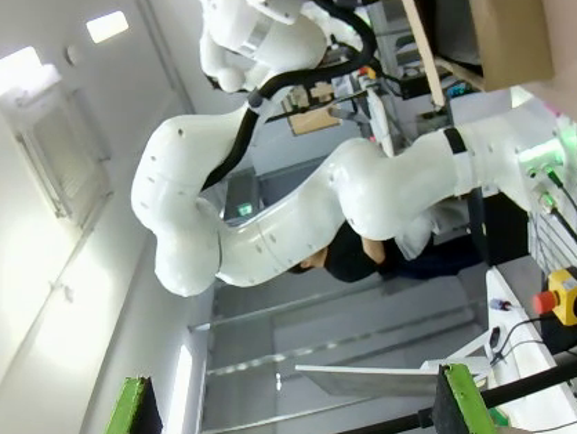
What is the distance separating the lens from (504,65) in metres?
0.464

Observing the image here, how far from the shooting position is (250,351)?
3.856 meters

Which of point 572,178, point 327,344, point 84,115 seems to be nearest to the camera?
point 572,178

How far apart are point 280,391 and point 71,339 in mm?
1590

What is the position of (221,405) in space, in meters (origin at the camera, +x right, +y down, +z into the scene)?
(-0.478, 1.349, 3.406)

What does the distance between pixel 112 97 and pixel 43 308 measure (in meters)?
2.083

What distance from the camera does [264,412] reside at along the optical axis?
3263 mm

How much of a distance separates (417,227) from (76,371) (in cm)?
199.8

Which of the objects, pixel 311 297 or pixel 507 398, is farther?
pixel 311 297

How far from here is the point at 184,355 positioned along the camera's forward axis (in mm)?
3557

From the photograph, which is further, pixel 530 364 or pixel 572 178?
pixel 530 364

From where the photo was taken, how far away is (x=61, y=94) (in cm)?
301.9

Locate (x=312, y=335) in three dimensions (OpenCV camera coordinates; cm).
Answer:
(19.1, 91.5, 382.8)

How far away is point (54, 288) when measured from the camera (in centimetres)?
241.0

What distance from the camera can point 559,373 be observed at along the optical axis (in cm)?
53.8

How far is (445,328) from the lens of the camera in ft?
11.530

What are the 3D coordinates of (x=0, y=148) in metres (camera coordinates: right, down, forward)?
(-1.471, -0.374, 2.278)

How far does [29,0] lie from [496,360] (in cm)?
334.7

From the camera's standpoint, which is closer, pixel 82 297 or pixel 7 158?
pixel 7 158

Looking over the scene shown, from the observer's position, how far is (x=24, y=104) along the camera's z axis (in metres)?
2.581

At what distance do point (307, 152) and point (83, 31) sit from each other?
8.104 ft

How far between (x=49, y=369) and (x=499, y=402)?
2.217 m

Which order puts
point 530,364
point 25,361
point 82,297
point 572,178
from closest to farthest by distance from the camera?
point 572,178 → point 530,364 → point 25,361 → point 82,297
